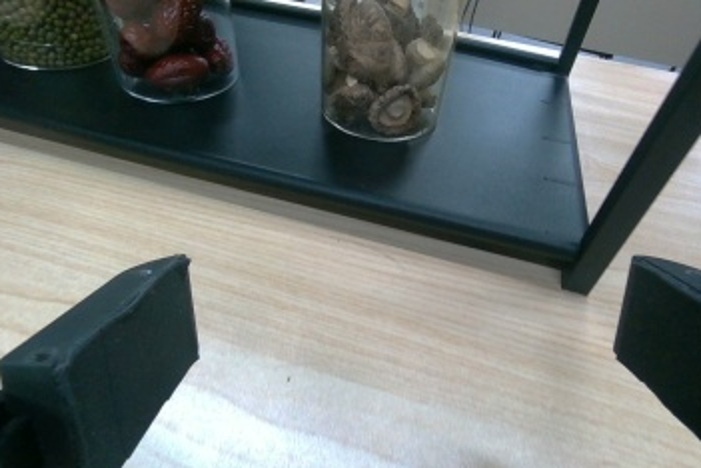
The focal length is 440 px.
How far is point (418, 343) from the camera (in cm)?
14.6
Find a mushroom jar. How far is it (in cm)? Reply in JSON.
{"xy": [388, 39], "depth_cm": 18.8}
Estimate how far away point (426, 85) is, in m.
0.21
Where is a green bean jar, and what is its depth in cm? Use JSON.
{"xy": [44, 33], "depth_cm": 22.8}
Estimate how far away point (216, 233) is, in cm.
17.4
